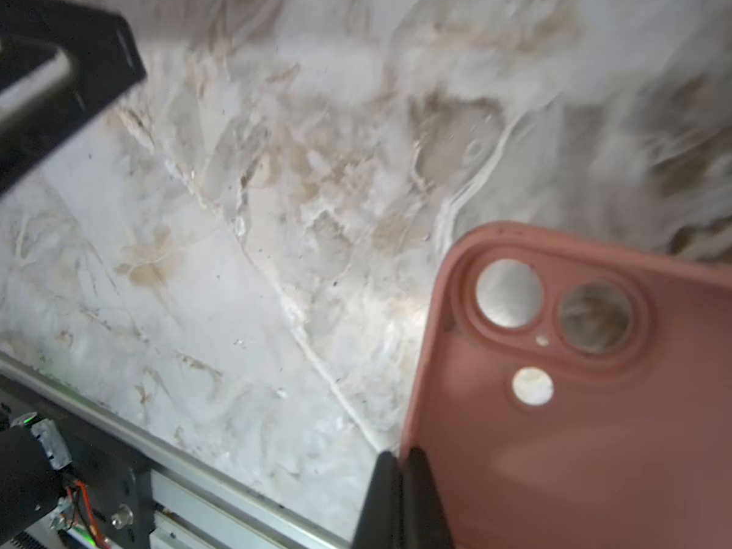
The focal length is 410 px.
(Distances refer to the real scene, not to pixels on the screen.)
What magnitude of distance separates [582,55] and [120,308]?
0.268 metres

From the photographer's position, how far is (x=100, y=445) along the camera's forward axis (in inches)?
11.35

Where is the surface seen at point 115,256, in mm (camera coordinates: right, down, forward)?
(-143, -11, 251)

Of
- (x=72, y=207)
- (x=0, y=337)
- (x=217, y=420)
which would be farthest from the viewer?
(x=0, y=337)

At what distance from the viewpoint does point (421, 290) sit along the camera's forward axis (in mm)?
156

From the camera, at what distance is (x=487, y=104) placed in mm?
127

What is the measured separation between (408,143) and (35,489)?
12.87 inches

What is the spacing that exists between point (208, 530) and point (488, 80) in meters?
0.277

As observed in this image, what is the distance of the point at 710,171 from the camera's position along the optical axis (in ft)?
0.335

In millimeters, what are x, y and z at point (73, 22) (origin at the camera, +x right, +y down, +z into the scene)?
(-65, -53, 94)

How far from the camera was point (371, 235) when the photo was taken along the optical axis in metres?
0.161

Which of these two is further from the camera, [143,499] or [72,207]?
[143,499]

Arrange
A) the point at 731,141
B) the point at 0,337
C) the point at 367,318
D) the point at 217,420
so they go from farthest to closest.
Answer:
the point at 0,337, the point at 217,420, the point at 367,318, the point at 731,141

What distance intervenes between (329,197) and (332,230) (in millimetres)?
13

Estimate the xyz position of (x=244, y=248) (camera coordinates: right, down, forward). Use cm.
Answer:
(-5.6, -1.2, 19.7)

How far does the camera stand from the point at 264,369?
210 mm

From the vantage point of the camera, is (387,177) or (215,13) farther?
(215,13)

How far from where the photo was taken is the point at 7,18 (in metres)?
0.085

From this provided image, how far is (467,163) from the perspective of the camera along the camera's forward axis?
0.135 meters

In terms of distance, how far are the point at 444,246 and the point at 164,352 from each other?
7.13 inches

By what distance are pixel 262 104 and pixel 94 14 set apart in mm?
79

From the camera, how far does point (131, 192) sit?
230mm

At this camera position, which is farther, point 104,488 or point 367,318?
point 104,488
